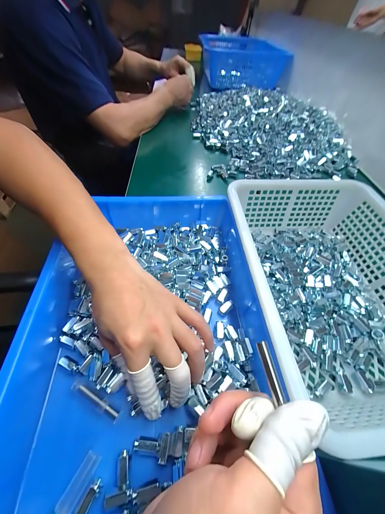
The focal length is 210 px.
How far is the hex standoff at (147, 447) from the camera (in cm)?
18.7
